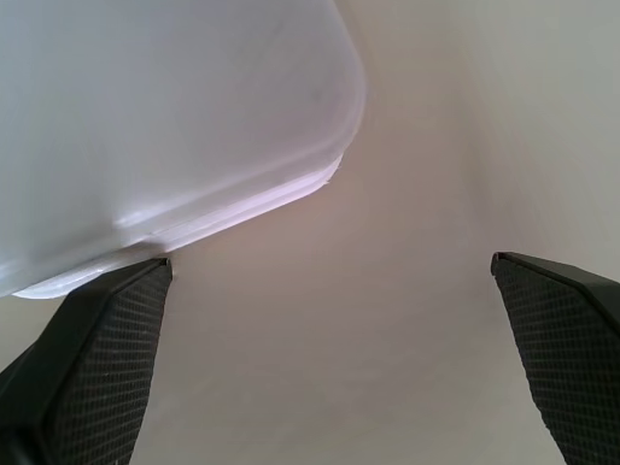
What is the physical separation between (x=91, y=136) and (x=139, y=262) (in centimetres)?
2.3

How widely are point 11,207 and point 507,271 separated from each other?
0.092m

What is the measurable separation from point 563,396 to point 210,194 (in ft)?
0.222

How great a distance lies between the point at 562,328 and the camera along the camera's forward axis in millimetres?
78

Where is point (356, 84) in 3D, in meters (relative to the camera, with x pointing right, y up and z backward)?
(0.008, 0.027, -0.087)

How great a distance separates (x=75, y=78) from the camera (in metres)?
0.083

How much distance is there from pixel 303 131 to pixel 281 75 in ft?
0.037

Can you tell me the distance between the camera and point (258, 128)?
82mm

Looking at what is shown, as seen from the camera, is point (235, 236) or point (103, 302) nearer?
point (103, 302)

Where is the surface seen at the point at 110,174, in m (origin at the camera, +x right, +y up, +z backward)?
(-0.034, 0.010, -0.081)

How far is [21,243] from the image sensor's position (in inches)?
3.09

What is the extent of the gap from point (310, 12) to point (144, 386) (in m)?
0.073

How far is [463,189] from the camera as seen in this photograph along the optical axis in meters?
0.109

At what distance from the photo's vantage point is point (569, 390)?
0.076 meters

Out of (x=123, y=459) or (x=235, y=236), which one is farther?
(x=235, y=236)

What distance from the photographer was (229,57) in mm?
84

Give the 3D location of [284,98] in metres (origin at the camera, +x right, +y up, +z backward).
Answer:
(-0.005, 0.024, -0.083)

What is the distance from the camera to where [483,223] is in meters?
0.108

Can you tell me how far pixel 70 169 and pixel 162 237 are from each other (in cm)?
1.9

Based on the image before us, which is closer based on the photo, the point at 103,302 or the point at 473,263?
the point at 103,302

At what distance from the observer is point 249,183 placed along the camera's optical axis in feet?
0.269
